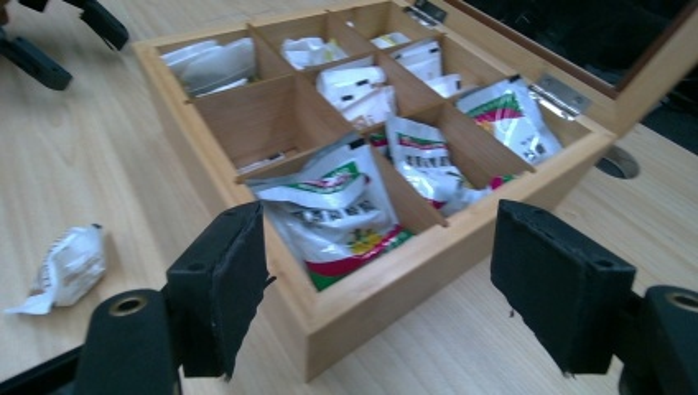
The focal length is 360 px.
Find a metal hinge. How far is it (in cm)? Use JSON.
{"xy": [555, 96], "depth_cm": 24.9}
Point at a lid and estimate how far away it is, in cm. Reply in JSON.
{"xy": [657, 60], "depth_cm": 20.8}
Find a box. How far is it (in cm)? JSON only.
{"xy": [231, 127], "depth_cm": 23.1}
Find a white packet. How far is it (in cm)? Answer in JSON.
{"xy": [73, 267], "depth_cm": 19.2}
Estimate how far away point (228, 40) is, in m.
0.26
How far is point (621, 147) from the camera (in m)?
0.34
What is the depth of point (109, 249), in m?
0.22
